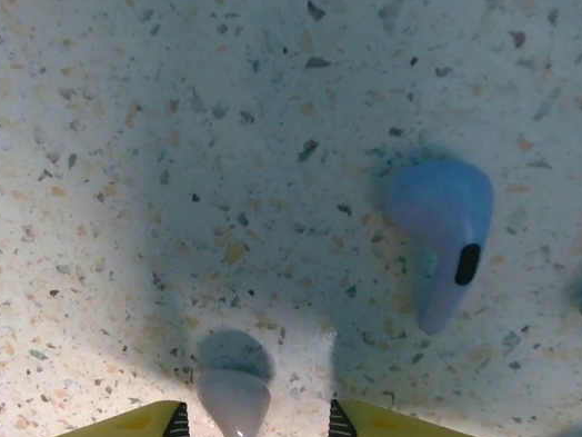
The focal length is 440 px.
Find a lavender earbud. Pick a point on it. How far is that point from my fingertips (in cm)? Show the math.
Where the fingertips would meet: at (258, 421), depth ≈ 9.3 cm
Lavender earbud: at (441, 228), depth ≈ 6.9 cm
Forward = object depth - fingertip depth = 6.9 - 9.3 = -2.4 cm
Right of the fingertips ≈ 2.9 cm
Down from the fingertips ≈ -4.0 cm
Total distance = √(forward² + right² + down²) = √((-2.4)² + 2.9² + (-4.0)²) = 5.5 cm
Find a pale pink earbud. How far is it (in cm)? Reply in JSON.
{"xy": [233, 403], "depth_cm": 9.3}
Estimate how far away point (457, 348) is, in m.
0.088
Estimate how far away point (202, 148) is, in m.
0.080
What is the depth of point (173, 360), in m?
0.101
